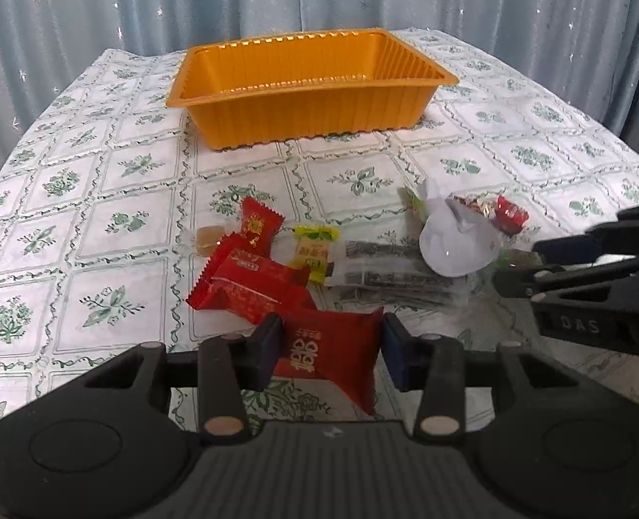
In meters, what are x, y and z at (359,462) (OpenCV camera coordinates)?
(0.006, 0.034, 0.054)

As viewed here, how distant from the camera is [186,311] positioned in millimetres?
222

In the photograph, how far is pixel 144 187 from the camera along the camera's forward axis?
31.0cm

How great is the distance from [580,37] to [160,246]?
137.3cm

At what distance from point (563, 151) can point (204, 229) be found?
389 millimetres

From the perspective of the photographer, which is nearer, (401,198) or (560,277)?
(560,277)

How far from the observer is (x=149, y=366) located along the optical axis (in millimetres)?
83

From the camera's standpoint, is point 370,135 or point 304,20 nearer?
point 370,135

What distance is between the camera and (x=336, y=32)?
0.428m

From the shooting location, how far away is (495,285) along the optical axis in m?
0.213

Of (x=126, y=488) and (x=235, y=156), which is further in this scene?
(x=235, y=156)

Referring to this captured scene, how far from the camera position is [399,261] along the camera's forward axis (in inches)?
8.62

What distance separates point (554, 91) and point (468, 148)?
1067 mm

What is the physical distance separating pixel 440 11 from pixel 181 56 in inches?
23.85

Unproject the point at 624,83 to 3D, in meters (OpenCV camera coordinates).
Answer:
(1.113, -0.616, 0.874)

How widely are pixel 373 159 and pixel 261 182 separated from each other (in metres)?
0.105

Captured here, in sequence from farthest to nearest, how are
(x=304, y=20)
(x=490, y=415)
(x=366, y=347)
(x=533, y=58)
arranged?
(x=533, y=58) > (x=304, y=20) > (x=490, y=415) > (x=366, y=347)

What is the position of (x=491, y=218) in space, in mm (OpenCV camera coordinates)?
(134, -31, 265)

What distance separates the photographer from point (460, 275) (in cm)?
20.9

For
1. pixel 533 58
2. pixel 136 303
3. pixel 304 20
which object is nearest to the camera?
pixel 136 303

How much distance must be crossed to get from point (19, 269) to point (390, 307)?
0.995ft

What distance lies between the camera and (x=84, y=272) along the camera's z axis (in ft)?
0.793

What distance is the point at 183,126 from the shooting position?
0.372 metres
